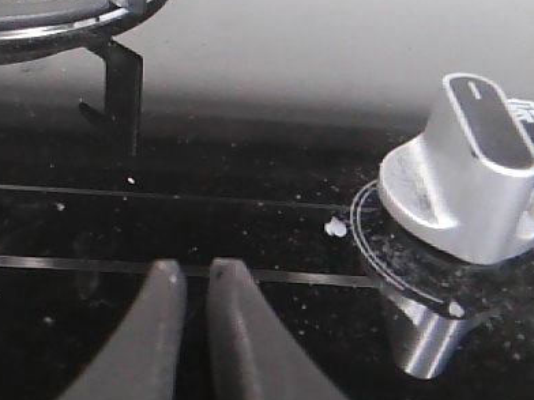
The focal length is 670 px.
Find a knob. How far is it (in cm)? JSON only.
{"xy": [458, 185], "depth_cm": 17.2}
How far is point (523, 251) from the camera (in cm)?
17.8
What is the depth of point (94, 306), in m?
0.167
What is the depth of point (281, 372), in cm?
8.2
